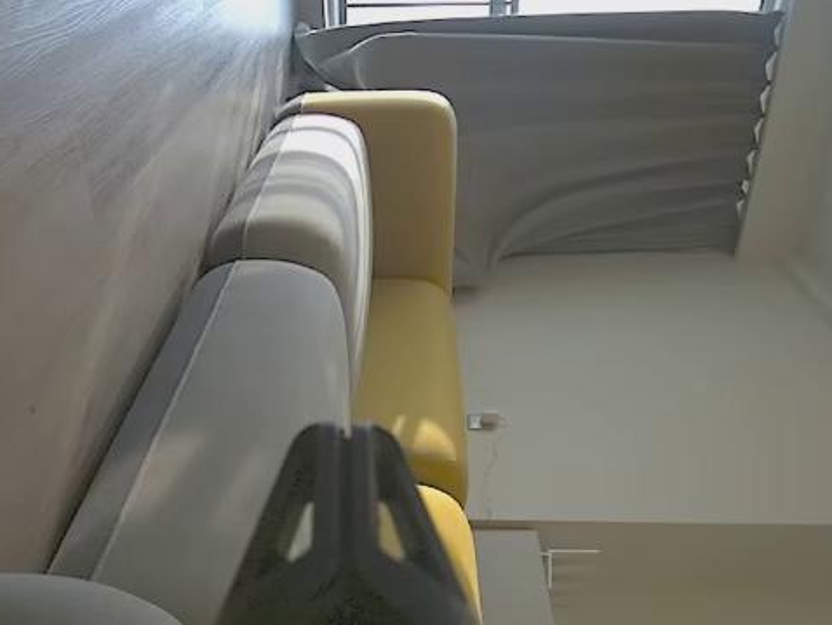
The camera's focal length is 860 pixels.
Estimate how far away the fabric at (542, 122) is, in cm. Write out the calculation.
Physical span: about 101.7 cm
Edge pixels: (537, 17), (550, 253)
Span in the image = sqrt((550 - 537)^2 + (253 - 17)^2) = 236 px
Distance from the camera = focal length * physical span / span in the image = 860 * 101.7 / 236 = 370.6 cm
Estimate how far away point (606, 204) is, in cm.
387.8
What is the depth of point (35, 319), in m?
1.122
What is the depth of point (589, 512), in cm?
243.2
